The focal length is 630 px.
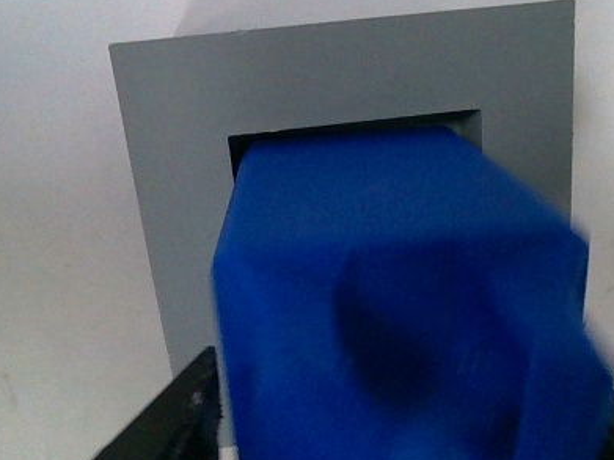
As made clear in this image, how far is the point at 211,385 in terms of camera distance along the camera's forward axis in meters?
0.092

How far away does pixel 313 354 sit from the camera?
0.066m

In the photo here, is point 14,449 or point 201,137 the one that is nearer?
point 201,137

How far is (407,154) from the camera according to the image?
0.351 ft

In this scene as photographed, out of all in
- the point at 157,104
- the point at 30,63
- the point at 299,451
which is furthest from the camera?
the point at 30,63

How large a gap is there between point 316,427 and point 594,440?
3.0 centimetres

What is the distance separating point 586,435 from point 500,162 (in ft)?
0.229

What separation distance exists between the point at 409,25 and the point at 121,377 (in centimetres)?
16.1

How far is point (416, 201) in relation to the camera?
0.084m

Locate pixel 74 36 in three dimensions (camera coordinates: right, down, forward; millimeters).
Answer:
(-70, -58, 188)

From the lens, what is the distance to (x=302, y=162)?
0.106 m

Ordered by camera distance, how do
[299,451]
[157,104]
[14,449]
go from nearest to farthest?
[299,451]
[157,104]
[14,449]

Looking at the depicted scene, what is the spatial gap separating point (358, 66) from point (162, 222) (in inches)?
1.89

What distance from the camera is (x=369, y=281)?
0.231 ft

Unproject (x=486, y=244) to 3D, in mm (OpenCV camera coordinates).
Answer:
(21, 2, 72)

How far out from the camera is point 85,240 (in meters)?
0.205

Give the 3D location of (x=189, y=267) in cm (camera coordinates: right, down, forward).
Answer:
(-2.3, 0.8, 12.5)

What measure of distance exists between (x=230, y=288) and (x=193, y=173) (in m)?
0.053

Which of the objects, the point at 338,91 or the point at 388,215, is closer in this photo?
the point at 388,215

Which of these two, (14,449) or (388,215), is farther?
(14,449)

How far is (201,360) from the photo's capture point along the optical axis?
9.8cm

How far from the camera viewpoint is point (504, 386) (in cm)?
6.6

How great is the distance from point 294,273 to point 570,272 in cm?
3.2
